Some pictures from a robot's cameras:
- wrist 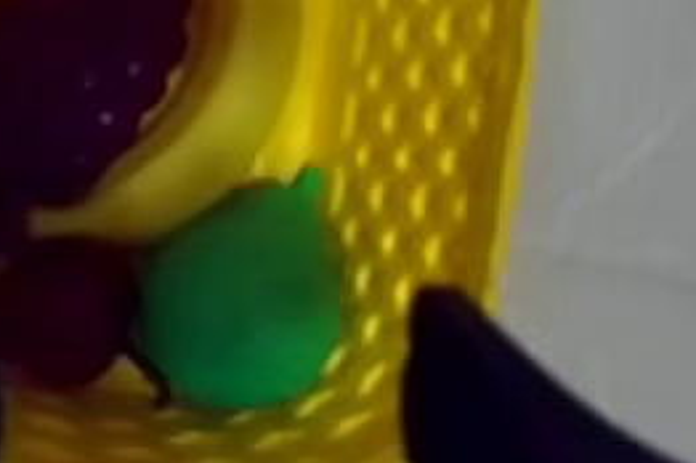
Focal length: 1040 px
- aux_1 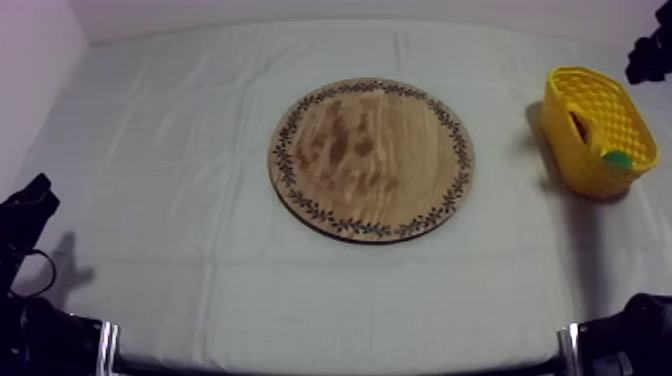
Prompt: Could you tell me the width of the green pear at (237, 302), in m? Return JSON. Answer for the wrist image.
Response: {"answer_m": 0.068}

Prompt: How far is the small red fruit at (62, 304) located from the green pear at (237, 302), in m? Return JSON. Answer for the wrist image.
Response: {"answer_m": 0.053}

